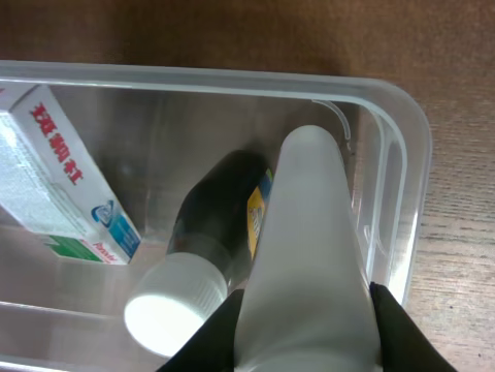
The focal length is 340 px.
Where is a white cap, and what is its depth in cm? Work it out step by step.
Location: (180, 290)
Edges: (137, 341), (207, 261)
Apparent size = √((207 − 137)² + (341 − 261)²) = 106 px
Actual size ≈ 3.4 cm
Depth = focal length × actual size / apparent size = 340 × 3.4 / 106 = 10.9 cm
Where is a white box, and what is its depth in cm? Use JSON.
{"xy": [32, 166], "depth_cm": 15.2}
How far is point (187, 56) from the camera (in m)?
0.190
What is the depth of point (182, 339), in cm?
10.8
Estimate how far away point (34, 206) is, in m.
0.171
